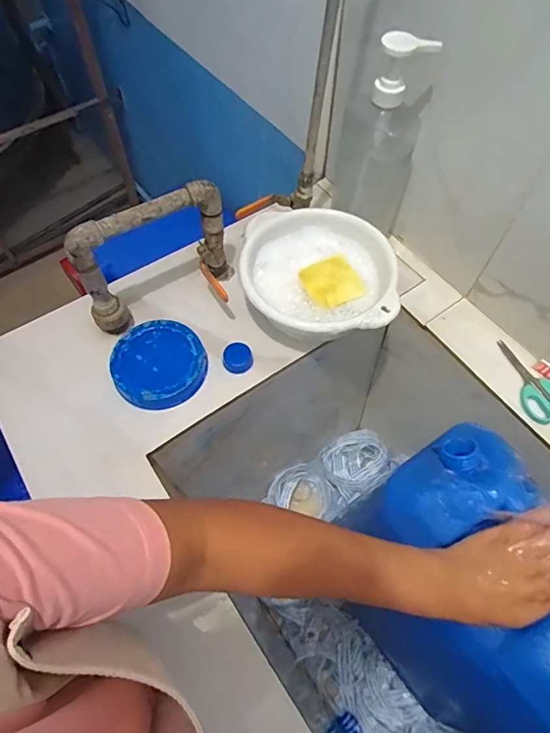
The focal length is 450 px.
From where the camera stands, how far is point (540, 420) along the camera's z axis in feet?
1.831

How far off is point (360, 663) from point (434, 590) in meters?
0.505

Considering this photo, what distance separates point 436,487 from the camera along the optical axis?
0.430m

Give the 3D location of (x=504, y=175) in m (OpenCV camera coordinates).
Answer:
(0.267, -0.223, 0.519)

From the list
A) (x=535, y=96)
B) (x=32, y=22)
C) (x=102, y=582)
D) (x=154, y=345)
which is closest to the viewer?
(x=102, y=582)

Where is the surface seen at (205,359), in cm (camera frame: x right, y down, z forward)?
(-9.2, -0.9, 59.2)

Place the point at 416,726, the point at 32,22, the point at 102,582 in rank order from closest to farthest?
the point at 102,582, the point at 416,726, the point at 32,22

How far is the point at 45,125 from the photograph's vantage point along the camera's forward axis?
5.123 feet

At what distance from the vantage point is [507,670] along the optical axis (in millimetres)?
407

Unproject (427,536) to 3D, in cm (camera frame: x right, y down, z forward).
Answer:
(14.6, 16.2, 42.4)

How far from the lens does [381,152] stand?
22.39 inches

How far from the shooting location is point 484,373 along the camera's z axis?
1.995 feet

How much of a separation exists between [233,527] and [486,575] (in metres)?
0.223

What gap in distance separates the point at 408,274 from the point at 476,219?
127mm

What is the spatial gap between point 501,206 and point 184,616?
0.586 m

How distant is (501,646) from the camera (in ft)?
1.339

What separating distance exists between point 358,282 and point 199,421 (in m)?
0.283

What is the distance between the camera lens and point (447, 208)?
597 millimetres

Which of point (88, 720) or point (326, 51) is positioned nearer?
point (88, 720)

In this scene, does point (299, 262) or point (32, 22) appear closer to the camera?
point (299, 262)

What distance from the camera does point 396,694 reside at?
28.77 inches

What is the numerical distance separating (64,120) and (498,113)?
157.0cm

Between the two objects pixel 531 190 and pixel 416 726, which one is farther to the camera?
pixel 416 726
